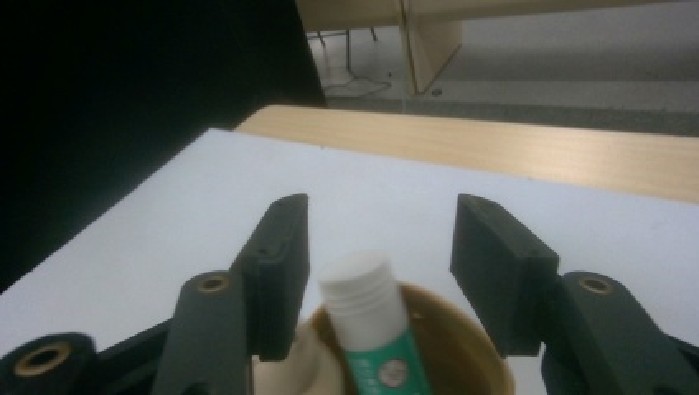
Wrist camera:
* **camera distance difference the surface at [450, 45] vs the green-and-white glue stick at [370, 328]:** 1731 millimetres
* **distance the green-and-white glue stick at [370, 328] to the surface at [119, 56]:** 1115 millimetres
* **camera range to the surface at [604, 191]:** 239 millimetres
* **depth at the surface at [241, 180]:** 369 millimetres
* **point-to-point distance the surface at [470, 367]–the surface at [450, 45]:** 1982 millimetres
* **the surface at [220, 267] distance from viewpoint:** 285 millimetres
